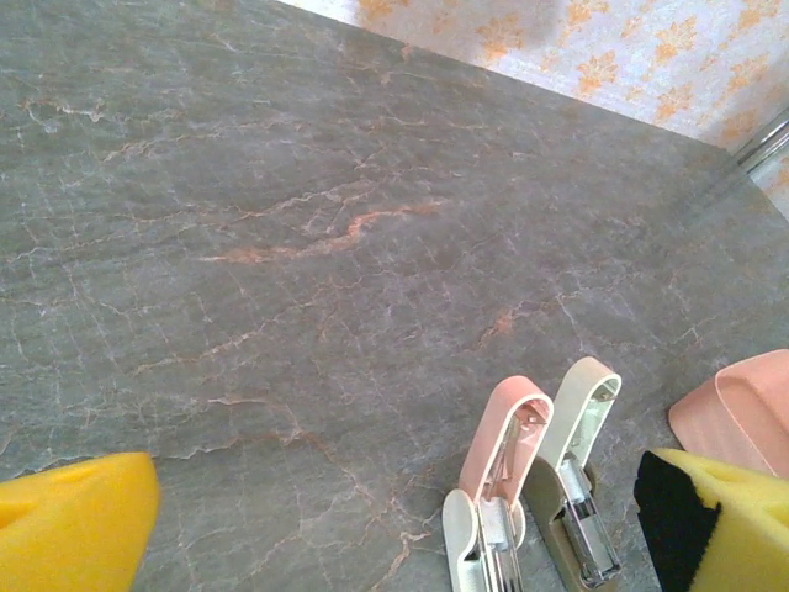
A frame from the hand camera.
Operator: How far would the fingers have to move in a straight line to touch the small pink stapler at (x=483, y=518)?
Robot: About 133 mm.
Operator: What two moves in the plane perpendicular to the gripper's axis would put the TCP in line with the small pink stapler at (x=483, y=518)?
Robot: Right 38 mm; down 103 mm.
